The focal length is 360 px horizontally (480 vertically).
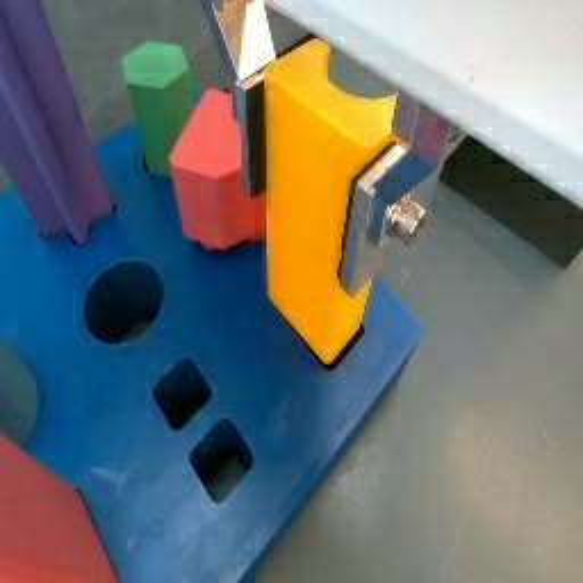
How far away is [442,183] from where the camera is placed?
33.3cm

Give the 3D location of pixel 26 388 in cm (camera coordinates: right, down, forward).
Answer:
(-11.9, 3.3, 16.2)

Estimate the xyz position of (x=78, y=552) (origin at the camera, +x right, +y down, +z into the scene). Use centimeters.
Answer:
(-6.9, 6.5, 11.9)

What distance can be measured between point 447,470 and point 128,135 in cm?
27.8

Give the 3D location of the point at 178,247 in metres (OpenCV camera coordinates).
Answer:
(-0.065, -0.021, 0.218)

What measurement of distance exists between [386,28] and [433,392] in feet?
0.673

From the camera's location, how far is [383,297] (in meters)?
0.210

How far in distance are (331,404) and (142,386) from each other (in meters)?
0.095

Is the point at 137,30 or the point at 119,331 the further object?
the point at 137,30

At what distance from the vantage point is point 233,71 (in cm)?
13.0

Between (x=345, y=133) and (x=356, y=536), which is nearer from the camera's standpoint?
(x=345, y=133)

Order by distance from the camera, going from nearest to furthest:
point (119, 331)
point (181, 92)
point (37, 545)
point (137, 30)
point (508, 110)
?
point (508, 110), point (37, 545), point (181, 92), point (119, 331), point (137, 30)

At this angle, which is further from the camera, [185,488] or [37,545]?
[185,488]

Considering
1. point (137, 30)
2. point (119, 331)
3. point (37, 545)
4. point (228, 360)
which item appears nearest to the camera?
point (37, 545)

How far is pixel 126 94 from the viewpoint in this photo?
31.2 centimetres

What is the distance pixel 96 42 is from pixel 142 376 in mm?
239

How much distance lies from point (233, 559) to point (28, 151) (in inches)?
7.15

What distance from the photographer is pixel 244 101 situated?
0.433 feet

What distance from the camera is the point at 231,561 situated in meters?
0.146

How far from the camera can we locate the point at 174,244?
219 mm

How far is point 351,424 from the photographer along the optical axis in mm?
175

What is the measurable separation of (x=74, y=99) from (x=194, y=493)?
0.159 metres

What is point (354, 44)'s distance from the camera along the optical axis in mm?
80
